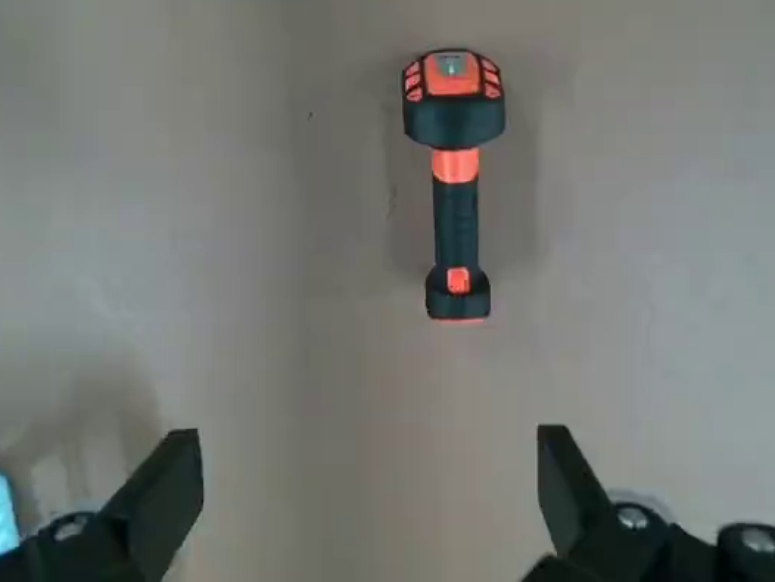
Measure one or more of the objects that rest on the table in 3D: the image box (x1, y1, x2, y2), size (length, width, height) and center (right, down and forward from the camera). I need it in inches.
black orange barcode scanner: [402, 49, 505, 321], [7.4, 2.6, 3.4], [1.9, -3.1, 15.9] in

